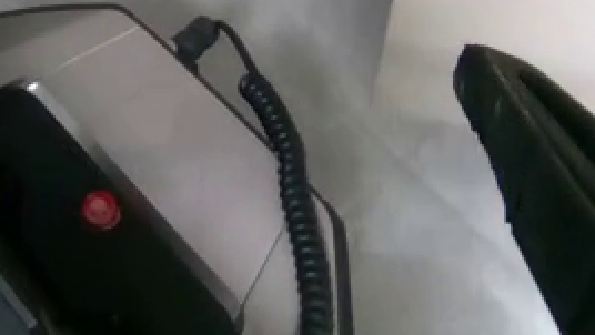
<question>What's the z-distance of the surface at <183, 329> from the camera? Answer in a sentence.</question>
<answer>The surface at <183, 329> is at a depth of 54 cm.</answer>
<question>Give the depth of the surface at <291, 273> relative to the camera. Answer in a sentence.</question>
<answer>From the viewpoint of this photo, the surface at <291, 273> is 55 cm away.</answer>
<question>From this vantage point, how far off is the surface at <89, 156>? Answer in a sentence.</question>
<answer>The distance from the camera to the surface at <89, 156> is 55 cm.</answer>
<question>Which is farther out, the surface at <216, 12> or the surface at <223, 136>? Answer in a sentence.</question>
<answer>Looking at the surface at <216, 12> and the surface at <223, 136>, the one further back is the surface at <216, 12>.</answer>
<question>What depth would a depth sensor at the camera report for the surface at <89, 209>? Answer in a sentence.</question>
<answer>Looking through the camera, the surface at <89, 209> is about 55 cm away.</answer>
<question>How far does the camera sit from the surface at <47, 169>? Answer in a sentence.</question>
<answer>Along the camera's viewing axis, the surface at <47, 169> is 55 cm out.</answer>
